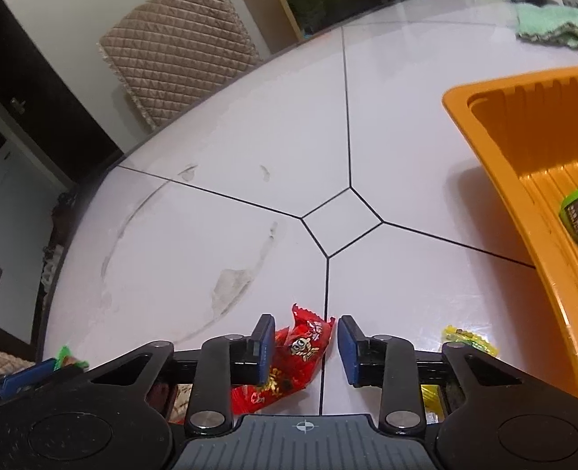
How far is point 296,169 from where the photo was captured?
0.29 m

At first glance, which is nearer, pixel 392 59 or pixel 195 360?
pixel 195 360

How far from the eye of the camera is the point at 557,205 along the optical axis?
164 mm

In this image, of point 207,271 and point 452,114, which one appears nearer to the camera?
point 452,114

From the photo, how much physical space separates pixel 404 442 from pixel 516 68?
14.49 inches

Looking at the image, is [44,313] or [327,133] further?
[44,313]

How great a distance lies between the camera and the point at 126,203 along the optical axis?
0.40 meters

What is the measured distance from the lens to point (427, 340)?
162 mm

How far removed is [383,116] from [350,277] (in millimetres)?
166

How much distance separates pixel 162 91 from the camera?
3.149 feet

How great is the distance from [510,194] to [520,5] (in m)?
0.42

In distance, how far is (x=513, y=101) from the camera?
6.21 inches

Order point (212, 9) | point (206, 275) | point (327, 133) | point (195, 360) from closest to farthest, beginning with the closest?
point (195, 360) → point (206, 275) → point (327, 133) → point (212, 9)

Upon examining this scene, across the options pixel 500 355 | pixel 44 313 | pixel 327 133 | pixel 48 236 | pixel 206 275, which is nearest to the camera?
pixel 500 355

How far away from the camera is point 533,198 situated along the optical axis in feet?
0.57

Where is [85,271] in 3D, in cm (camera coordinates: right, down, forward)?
(-24.8, 4.3, 34.9)

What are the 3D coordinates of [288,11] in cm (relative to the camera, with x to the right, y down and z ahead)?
(-0.8, -62.7, 78.7)

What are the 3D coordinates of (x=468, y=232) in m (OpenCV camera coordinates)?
(0.112, -0.002, 0.188)

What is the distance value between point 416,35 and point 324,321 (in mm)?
396

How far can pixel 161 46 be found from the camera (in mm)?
873

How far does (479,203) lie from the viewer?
195 mm

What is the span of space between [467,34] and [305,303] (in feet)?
1.30

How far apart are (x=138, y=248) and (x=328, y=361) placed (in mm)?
237
